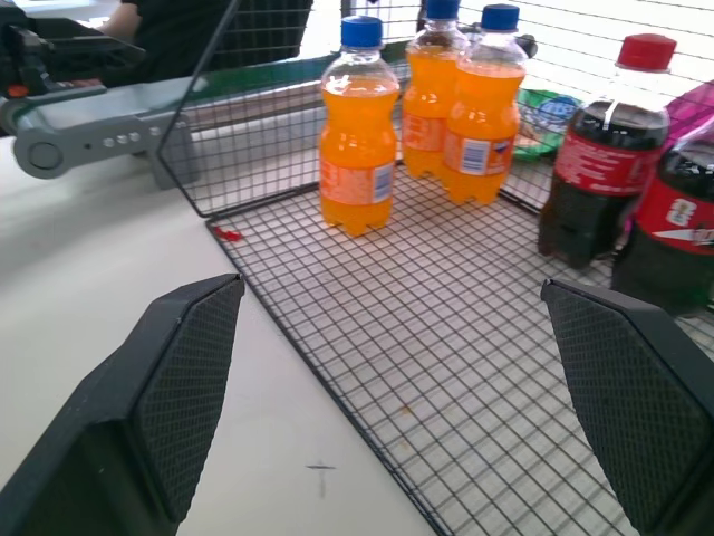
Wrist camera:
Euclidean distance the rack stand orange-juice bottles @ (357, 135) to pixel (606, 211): 0.183 m
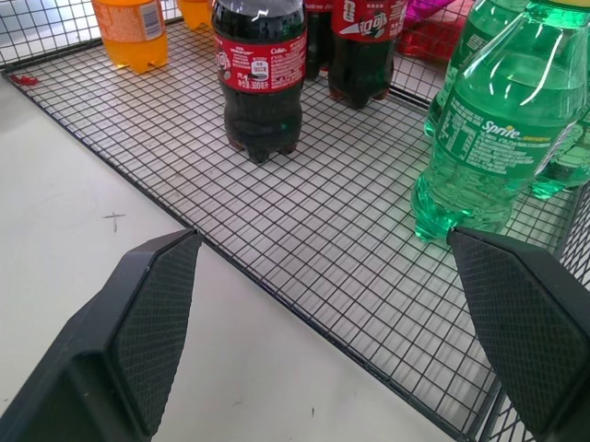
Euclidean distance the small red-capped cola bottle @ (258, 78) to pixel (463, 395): 0.222 m
